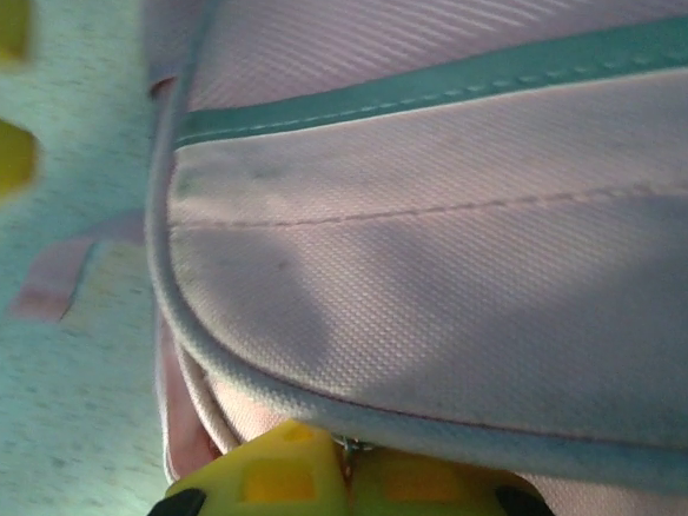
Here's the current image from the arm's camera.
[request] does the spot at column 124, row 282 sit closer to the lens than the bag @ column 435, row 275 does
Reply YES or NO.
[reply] NO.
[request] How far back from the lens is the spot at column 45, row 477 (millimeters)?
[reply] About 208 millimeters.
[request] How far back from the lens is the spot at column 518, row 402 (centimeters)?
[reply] About 6.4 centimeters.
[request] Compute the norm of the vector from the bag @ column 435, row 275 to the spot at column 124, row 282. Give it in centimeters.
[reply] About 19.8 centimeters.
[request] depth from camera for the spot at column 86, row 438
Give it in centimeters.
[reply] About 21.0 centimeters.
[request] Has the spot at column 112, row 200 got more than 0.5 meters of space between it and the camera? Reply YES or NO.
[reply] NO.
